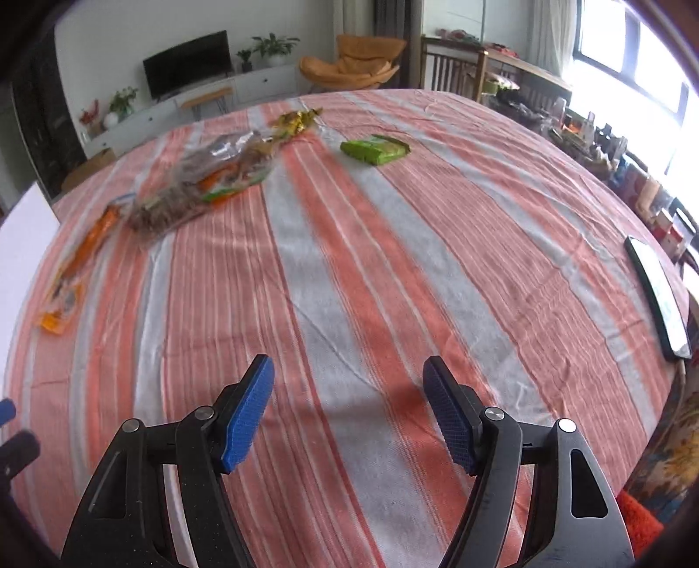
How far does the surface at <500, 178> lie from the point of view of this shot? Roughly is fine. Depth: 23 cm.
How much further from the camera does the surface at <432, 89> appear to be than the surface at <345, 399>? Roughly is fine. The surface at <432, 89> sits 160 cm further back.
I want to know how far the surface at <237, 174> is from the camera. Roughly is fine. 22 cm, roughly.
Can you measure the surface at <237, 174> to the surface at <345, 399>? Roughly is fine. Roughly 21 cm in a straight line.
